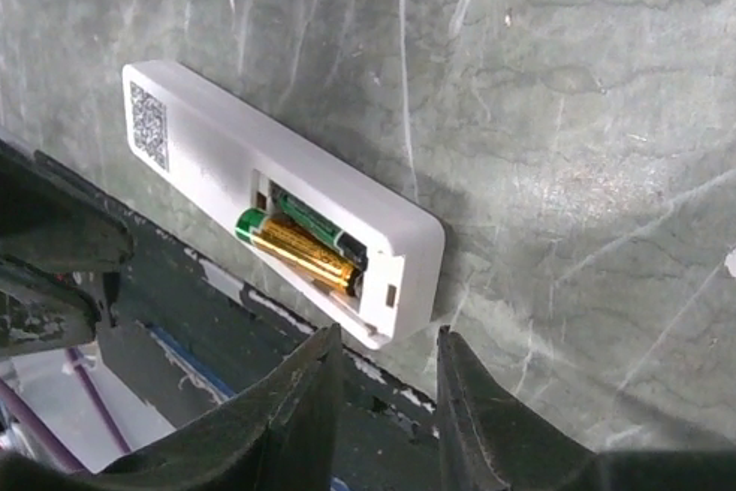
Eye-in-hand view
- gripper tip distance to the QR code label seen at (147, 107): 13.9 centimeters
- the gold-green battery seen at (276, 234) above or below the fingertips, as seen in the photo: Above
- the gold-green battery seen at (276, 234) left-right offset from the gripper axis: Left: 3.3 centimeters
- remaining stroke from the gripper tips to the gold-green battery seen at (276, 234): 4.3 centimeters
